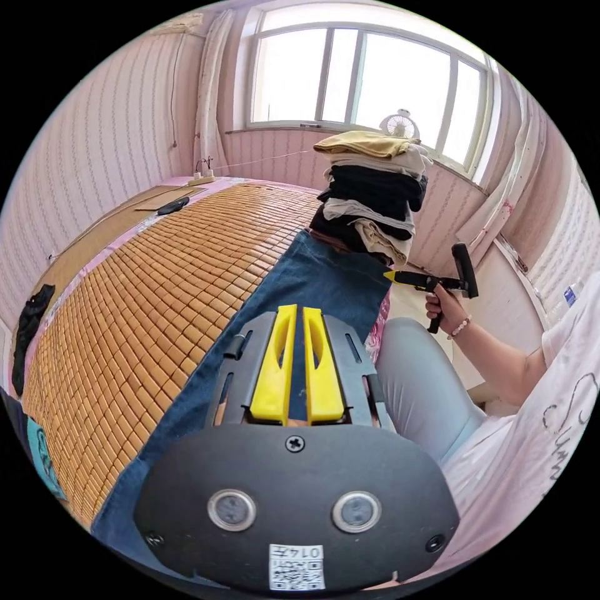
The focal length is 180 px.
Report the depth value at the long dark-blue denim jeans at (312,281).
About 15.4 inches
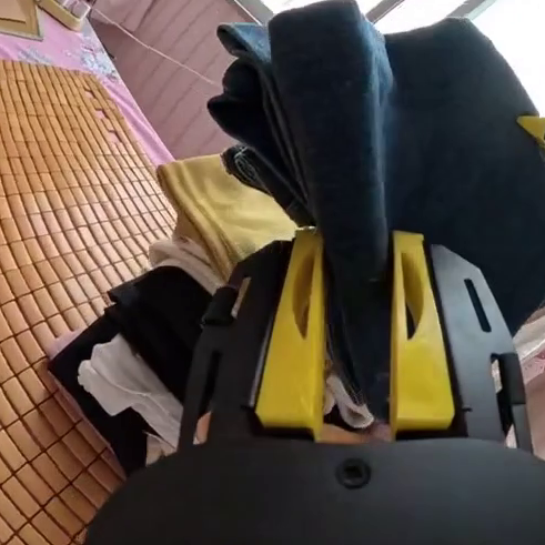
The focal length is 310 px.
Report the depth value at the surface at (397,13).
About 39.6 inches
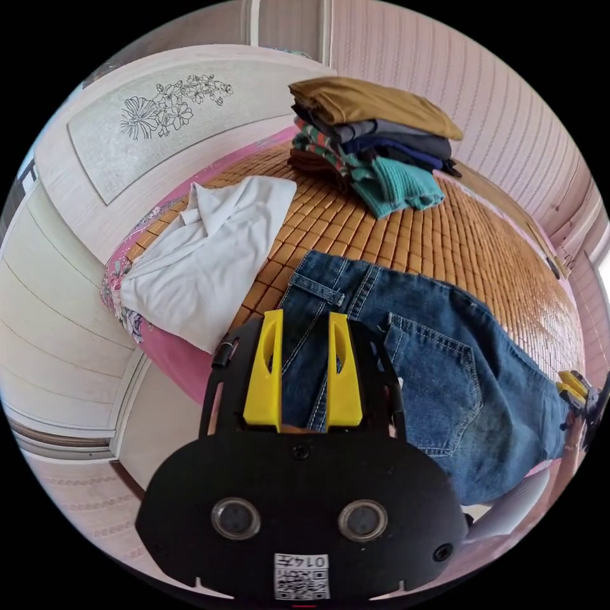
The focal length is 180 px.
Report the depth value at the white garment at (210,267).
About 9.6 inches
